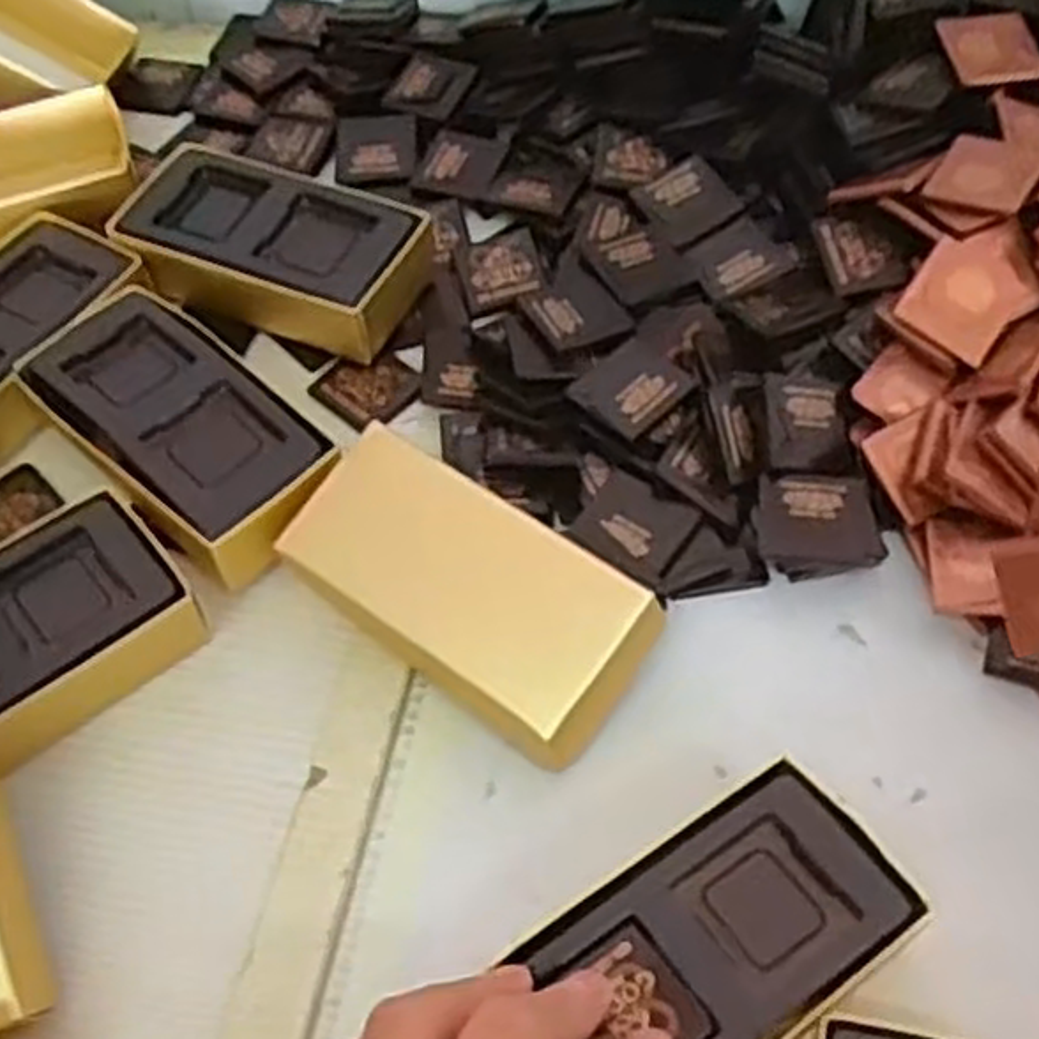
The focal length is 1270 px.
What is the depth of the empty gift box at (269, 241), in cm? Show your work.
Edges: (126, 200), (418, 298)
Actual span ≈ 12.0 cm
Apparent span = sqrt((418 - 126)^2 + (298 - 200)^2) = 308 px
Distance = focal length * actual span / apparent span = 1270 * 12.0 / 308 = 49.5 cm
